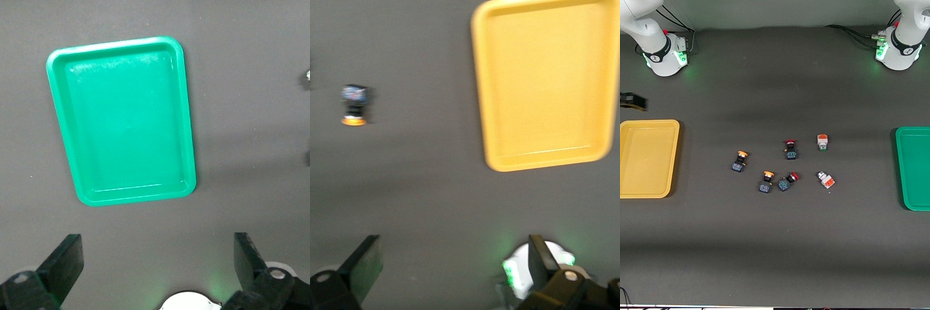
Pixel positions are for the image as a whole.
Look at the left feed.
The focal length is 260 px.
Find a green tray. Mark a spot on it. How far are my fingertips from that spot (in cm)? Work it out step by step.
Where the fingertips would meet: at (159, 250), depth ≈ 16.4 cm
Green tray: at (127, 123), depth ≈ 55.1 cm
Forward = object depth − fingertip depth = 55.1 − 16.4 = 38.7 cm
Right of the fingertips ≈ -9.1 cm
Down from the fingertips ≈ -12.4 cm
Distance = √(forward² + right² + down²) = √(38.7² + (-9.1)² + (-12.4)²) = 41.6 cm
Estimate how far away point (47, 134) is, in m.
0.555
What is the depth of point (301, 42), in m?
0.510
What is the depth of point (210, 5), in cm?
48.9
